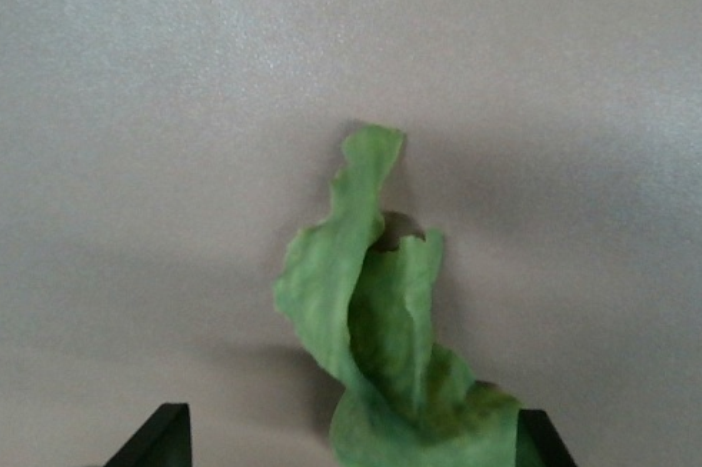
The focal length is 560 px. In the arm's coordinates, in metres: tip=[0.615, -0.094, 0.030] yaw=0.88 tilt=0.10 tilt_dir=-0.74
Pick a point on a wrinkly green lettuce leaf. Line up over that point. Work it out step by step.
Wrinkly green lettuce leaf: at (392, 356)
Going straight down, the gripper lands at: (356, 416)
Error right in the image ≈ 0.013 m
Error up in the image ≈ 0.021 m
Image right, in the arm's axes = (cos(yaw), sin(yaw)) = (cos(0.88), sin(0.88)) = (0.637, 0.771)
Image up, in the arm's axes = (-sin(yaw), cos(yaw)) = (-0.771, 0.637)
Move = error right × image right + error up × image up = 0.013 × (0.637, 0.771) + 0.021 × (-0.771, 0.637) = (-0.008, 0.023) m
Target = tip + move = (0.615, -0.094) + (-0.008, 0.023) = (0.607, -0.071) m
Length of the move = √((-0.008)² + 0.023²) = 0.024 m
Lined up already (within 0.02 m)? 0.024 ≥ 0.02, so no
